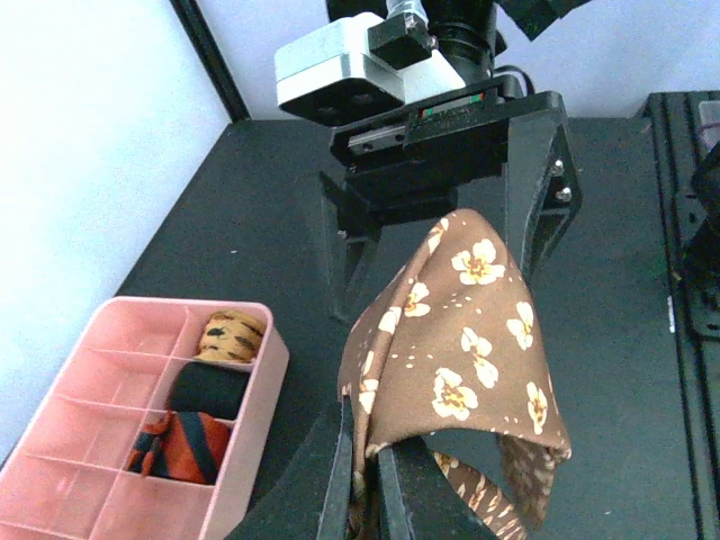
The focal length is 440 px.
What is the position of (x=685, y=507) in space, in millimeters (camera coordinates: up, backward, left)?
(-197, -368, -273)

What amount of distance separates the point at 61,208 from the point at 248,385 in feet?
1.262

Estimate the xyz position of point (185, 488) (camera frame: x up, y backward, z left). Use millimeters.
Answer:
(-226, -459, 185)

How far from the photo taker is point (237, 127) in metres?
0.853

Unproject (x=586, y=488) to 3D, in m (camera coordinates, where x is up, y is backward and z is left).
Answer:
(-0.192, -0.390, -0.202)

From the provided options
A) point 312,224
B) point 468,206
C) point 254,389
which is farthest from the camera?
point 468,206

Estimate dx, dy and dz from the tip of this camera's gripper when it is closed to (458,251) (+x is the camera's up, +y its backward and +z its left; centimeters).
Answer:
(3.8, -0.5, -2.2)

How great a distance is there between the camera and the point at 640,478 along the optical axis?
1.265ft

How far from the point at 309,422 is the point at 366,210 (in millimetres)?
301

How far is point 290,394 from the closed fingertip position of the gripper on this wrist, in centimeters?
42.8

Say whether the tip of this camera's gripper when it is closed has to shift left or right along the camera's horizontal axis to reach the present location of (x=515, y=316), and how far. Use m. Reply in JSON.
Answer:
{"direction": "right", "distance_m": 0.033}

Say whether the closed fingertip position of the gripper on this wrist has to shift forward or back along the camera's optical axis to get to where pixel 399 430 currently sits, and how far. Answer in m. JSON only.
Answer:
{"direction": "back", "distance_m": 0.020}

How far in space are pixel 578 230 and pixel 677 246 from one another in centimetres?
10.6

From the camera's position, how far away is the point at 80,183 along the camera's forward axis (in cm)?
60.5

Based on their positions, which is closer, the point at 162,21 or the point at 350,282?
the point at 350,282

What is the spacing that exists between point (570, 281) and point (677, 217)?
0.506ft

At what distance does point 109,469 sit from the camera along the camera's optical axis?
1.402ft

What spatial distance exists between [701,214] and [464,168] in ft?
1.498

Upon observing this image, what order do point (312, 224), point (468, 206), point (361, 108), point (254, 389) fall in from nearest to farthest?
point (361, 108), point (312, 224), point (254, 389), point (468, 206)

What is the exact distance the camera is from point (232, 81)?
2.770ft

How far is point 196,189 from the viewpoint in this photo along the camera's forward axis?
0.766 metres

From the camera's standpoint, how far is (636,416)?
1.360 feet

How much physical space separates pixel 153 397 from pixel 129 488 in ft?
0.286

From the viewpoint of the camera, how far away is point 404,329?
0.092 metres

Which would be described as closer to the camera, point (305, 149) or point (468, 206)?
point (468, 206)

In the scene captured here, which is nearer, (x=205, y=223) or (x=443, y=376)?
(x=443, y=376)

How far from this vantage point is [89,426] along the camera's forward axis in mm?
502
